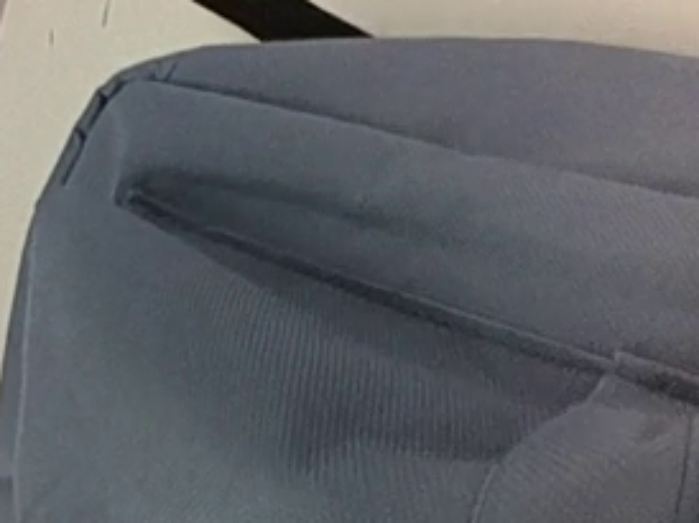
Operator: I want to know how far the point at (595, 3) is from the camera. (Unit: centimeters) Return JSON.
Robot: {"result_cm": 26.7}
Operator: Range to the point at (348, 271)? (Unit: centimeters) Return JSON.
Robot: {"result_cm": 21.1}
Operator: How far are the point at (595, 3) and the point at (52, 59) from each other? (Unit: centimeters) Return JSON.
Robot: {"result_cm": 35.7}
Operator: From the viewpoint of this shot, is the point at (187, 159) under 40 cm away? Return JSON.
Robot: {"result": true}
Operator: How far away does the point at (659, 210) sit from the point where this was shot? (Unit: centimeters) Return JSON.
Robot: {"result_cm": 17.3}
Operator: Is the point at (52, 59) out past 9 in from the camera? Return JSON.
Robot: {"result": true}
